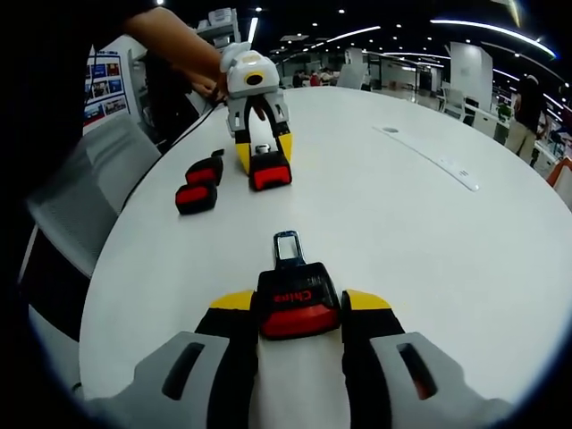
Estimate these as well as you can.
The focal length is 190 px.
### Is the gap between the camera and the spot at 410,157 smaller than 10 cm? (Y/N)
N

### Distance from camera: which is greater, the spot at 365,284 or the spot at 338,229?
The more distant is the spot at 338,229.

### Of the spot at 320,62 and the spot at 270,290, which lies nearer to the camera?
The spot at 270,290 sits closer.

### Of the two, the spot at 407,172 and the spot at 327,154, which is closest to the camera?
It looks like the spot at 407,172 is nearer.

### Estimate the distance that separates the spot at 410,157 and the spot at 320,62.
Somewhere around 654.2 cm.

